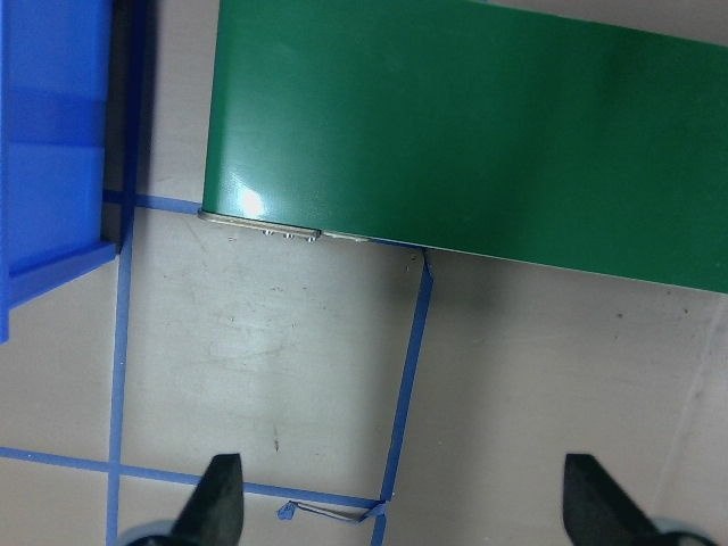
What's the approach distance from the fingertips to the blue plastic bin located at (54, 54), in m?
The axial distance from the jaws to the blue plastic bin located at (54, 54) is 0.170 metres.
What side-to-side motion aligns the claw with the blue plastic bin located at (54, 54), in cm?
Laterally, the blue plastic bin located at (54, 54) lies away from the gripper tips by 19.9 centimetres left.
